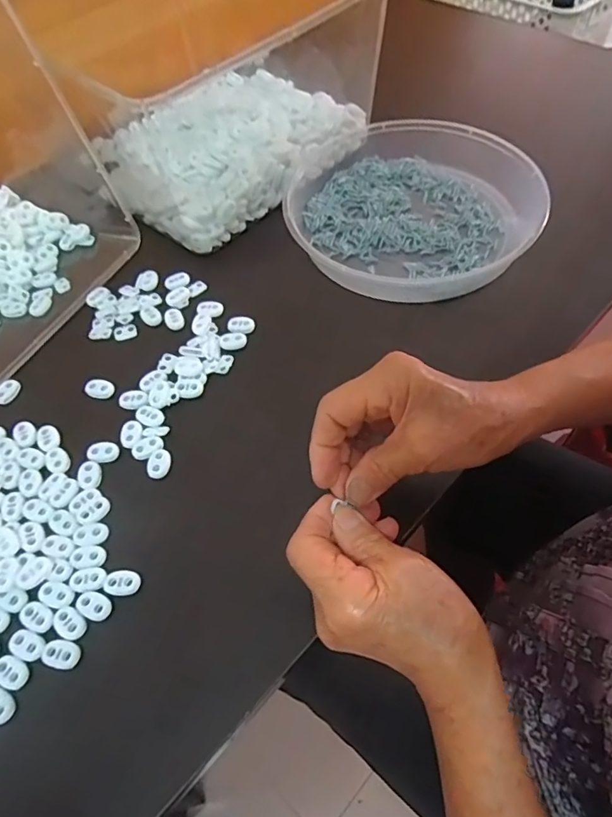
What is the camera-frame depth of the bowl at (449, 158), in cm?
47.3
